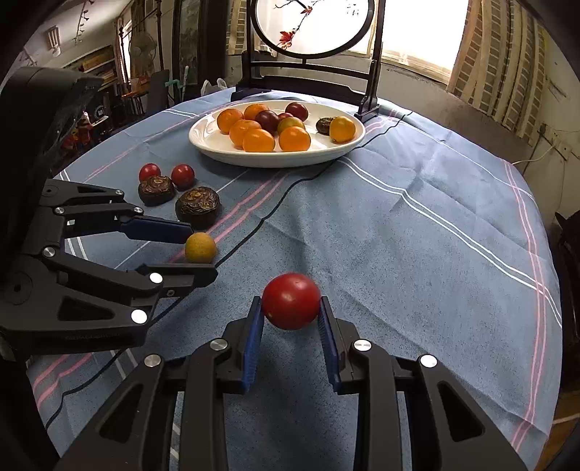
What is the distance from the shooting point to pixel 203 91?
1.052m

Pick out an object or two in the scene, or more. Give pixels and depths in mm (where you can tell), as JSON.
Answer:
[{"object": "red tomato", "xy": [290, 305], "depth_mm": 106}, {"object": "yellow-green round fruit", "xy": [200, 247], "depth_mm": 155}, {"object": "black stand", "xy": [315, 28]}, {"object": "white oval plate", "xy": [214, 146]}]

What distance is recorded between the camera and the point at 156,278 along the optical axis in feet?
0.324

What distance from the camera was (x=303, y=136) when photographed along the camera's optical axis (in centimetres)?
23.6

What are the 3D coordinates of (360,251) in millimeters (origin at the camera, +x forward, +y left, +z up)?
(176, -56, -4)

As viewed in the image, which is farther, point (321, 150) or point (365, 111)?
point (365, 111)

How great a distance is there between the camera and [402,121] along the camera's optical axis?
430mm

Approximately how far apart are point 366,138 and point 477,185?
21.4cm

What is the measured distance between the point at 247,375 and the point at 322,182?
0.209m

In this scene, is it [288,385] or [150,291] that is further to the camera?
[288,385]

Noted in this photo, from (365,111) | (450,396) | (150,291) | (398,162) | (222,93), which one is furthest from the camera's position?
(222,93)

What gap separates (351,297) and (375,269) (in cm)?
3.4

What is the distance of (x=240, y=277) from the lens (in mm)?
158

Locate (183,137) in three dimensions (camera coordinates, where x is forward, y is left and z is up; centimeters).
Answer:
(31.6, 18.4, 18.6)

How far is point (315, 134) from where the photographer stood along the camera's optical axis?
313 mm

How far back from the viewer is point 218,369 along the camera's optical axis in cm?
6.6

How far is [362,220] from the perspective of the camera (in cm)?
20.0

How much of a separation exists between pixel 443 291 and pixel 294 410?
0.144 metres
